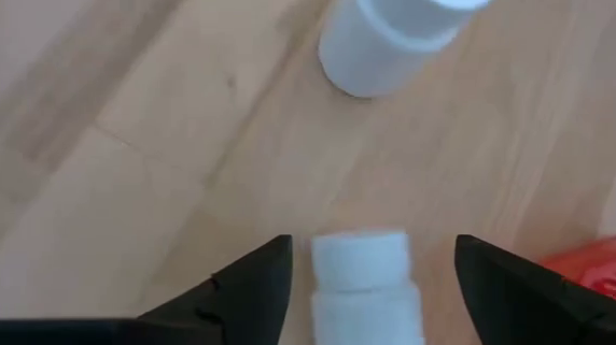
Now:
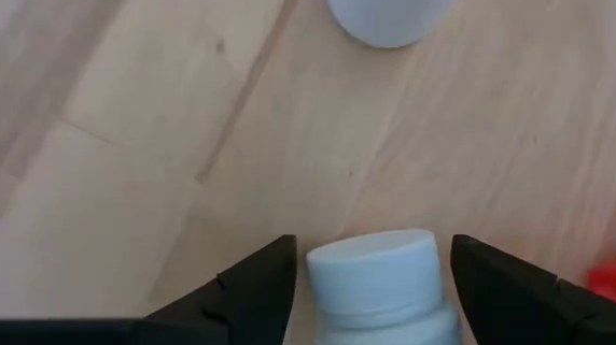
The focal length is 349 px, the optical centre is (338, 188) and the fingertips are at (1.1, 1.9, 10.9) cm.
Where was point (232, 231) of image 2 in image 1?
[228, 228]
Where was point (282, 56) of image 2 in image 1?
[280, 94]
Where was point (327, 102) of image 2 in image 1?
[312, 133]
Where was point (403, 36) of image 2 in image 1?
[376, 89]
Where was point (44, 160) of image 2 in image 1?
[75, 159]
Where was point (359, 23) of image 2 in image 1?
[345, 75]
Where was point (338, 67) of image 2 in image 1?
[322, 107]
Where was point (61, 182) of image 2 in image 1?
[87, 179]
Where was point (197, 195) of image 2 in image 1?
[201, 197]
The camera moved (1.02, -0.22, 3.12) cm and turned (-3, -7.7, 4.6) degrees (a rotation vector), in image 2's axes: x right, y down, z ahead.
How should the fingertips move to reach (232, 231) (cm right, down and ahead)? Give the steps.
Same point in image 1: (228, 228)
Lens distortion: small
With the camera's turn undone = (228, 228) rotated by (3, 7.7, -4.6) degrees = (281, 215)
Disparity in x = 281 - 232 = 49 px
Pixels from centre = 281 - 338 = -57 px
Depth = (focal length · move right - pixels from centre · move ahead) / disparity = (349 · 1.02 - (-57) · 3.12) / 49 = (355.98 - (-177.84)) / 49 = 533.82 / 49 = 10.9 cm
Right of the camera = (x - centre x) · depth / focal length = (232 - 338) · 10.9 / 349 = -3.3 cm
Down from the camera = (y - centre y) · depth / focal length = (231 - 188) · 10.9 / 349 = 1.3 cm
Offset = (right, down, depth) - fingertips = (-3.3, 1.3, 10.9) - (1.1, 1.9, 10.9) = (-4.4, -0.6, 0.0) cm
If I closed now, would that point be between the fingertips? maybe
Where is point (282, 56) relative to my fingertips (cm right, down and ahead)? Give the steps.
Same point in image 1: (280, 94)
Lens distortion: small
With the camera's turn undone = (280, 94) rotated by (3, 7.7, -4.6) degrees = (319, 79)
Disparity in x = 319 - 282 = 37 px
Pixels from centre = 319 - 338 = -19 px
Depth = (focal length · move right - pixels from centre · move ahead) / disparity = (349 · 1.02 - (-19) · 3.12) / 37 = (355.98 - (-59.28)) / 37 = 415.26 / 37 = 11.2 cm
Right of the camera = (x - centre x) · depth / focal length = (282 - 338) · 11.2 / 349 = -1.8 cm
Down from the camera = (y - centre y) · depth / focal length = (56 - 188) · 11.2 / 349 = -4.2 cm
Offset = (right, down, depth) - fingertips = (-1.8, -4.2, 11.2) - (1.1, 1.9, 10.9) = (-2.9, -6.1, 0.3) cm
If I closed now, would that point be between the fingertips? no
